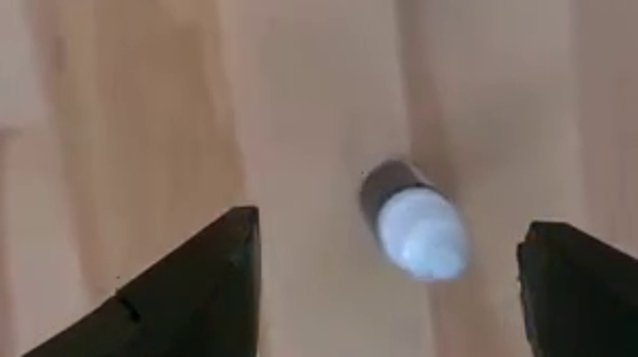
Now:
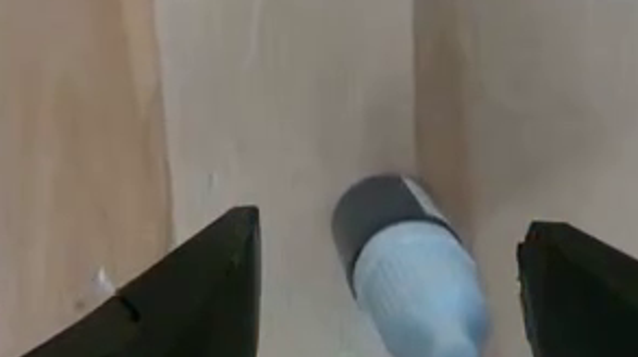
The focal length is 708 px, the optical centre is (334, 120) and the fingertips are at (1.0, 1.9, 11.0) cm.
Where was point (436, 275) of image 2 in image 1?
[431, 221]
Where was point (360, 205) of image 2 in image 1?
[376, 184]
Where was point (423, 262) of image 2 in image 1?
[422, 214]
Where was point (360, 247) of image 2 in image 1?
[377, 210]
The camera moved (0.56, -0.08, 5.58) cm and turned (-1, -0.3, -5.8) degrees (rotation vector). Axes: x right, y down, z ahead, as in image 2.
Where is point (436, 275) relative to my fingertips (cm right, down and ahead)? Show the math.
Same point in image 1: (431, 221)
Lens distortion: small
With the camera's turn undone = (431, 221) rotated by (1, 0.3, 5.8) degrees = (424, 218)
Shift in y = 218 - 275 = -57 px
Pixels from centre = 218 - 120 = 98 px
Depth = (focal length * move down - pixels from centre * move ahead) / shift = (708 * (-0.08) - 98 * 5.58) / (-57) = (-56.64 - 546.84) / (-57) = -603.48 / (-57) = 10.6 cm
Right of the camera = (x - centre x) * depth / focal length = (436 - 334) * 10.6 / 708 = 1.5 cm
Down from the camera = (y - centre y) * depth / focal length = (275 - 120) * 10.6 / 708 = 2.3 cm
Offset = (right, down, depth) - fingertips = (1.5, 2.3, 10.6) - (1.0, 1.9, 11.0) = (0.5, 0.4, -0.4) cm
Would closing now pinch that exact spot? yes
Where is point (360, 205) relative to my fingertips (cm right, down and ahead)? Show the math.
Same point in image 1: (376, 184)
Lens distortion: small
With the camera's turn undone = (376, 184) rotated by (1, 0.3, 5.8) degrees = (374, 176)
Shift in y = 176 - 205 = -29 px
Pixels from centre = 176 - 120 = 56 px
Depth = (focal length * move down - pixels from centre * move ahead) / shift = (708 * (-0.08) - 56 * 5.58) / (-29) = (-56.64 - 312.48) / (-29) = -369.12 / (-29) = 12.7 cm
Right of the camera = (x - centre x) * depth / focal length = (360 - 334) * 12.7 / 708 = 0.5 cm
Down from the camera = (y - centre y) * depth / focal length = (205 - 120) * 12.7 / 708 = 1.5 cm
Offset = (right, down, depth) - fingertips = (0.5, 1.5, 12.7) - (1.0, 1.9, 11.0) = (-0.5, -0.4, 1.7) cm
Would closing now pinch that exact spot? no
